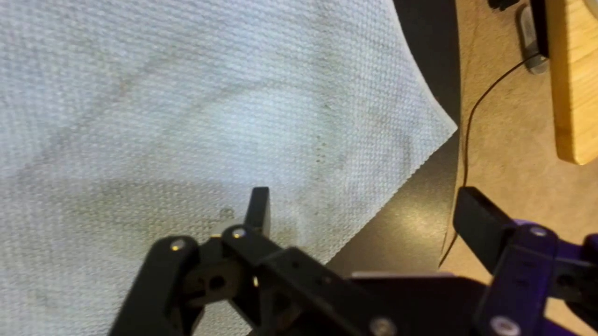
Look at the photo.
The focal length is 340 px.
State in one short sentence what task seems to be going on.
The robot seems to be getting ready to handle or fold a cloth.
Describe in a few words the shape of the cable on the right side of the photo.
Long, thin and curved
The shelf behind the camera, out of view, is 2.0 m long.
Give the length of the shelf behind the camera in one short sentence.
The shelf behind the camera is 2.0 m long.
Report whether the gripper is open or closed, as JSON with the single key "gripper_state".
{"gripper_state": "open"}
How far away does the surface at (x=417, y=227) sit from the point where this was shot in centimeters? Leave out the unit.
33.3
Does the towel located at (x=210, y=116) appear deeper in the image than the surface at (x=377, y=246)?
no
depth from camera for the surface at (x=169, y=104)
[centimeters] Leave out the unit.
21.5
